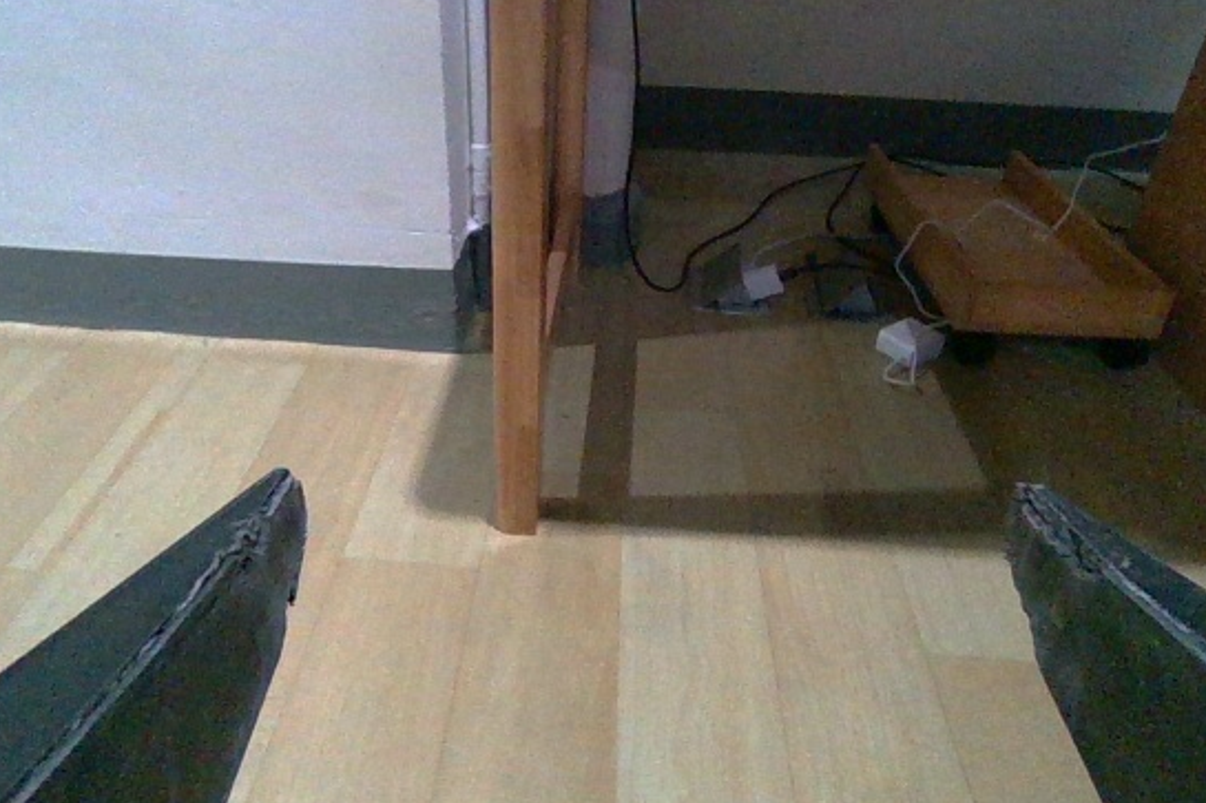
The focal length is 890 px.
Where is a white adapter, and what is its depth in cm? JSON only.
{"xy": [912, 343], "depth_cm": 102.8}
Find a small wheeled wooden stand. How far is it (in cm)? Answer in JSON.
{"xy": [1078, 277], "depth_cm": 105.7}
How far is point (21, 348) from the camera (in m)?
1.027
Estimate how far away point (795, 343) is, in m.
1.058
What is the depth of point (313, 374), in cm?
99.0
